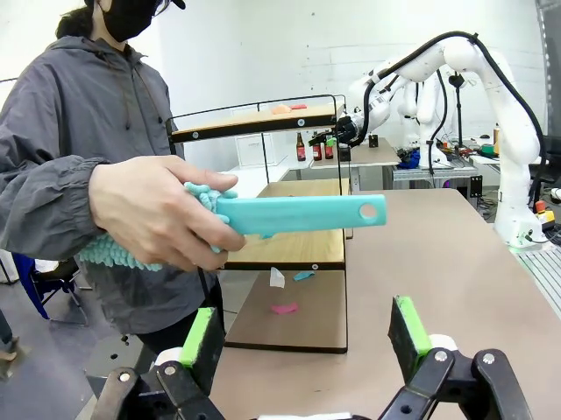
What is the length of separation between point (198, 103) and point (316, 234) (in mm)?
2616

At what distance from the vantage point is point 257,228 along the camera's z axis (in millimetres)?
258

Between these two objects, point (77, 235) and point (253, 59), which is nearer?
point (77, 235)

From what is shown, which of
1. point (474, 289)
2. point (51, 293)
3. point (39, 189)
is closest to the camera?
point (39, 189)

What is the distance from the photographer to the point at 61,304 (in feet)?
6.54

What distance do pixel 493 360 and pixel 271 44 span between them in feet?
12.60

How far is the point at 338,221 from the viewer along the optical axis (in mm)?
257

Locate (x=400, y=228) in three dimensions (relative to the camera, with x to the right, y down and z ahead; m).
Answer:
(0.313, 0.036, 0.818)

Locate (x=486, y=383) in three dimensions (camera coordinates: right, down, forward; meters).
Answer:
(0.060, 0.050, 0.072)

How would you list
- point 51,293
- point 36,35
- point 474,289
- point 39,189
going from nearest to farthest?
point 39,189 < point 474,289 < point 36,35 < point 51,293

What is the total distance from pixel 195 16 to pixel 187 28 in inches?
9.10

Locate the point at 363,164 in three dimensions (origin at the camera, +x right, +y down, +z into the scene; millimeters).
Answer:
(539, -342, 2095)

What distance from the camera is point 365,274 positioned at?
0.64 meters

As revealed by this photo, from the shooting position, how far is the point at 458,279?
0.56 m

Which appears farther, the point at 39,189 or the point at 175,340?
the point at 175,340

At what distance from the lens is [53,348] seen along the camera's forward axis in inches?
60.81

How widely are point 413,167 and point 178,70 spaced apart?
6.670ft

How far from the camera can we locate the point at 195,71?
2.62 metres

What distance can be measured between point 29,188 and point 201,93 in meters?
2.80

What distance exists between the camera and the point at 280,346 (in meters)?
0.47

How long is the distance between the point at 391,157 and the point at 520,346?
6.232ft

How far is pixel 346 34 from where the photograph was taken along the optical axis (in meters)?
3.15
